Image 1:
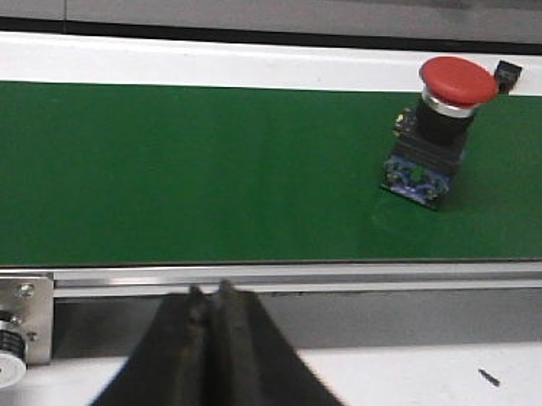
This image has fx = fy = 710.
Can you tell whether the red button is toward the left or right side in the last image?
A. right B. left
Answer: A. right
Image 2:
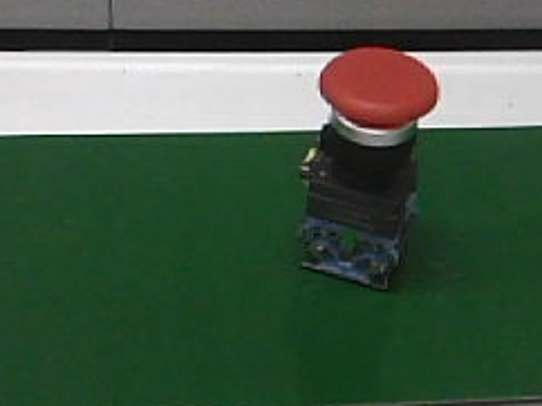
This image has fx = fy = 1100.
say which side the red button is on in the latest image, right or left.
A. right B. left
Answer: A. right
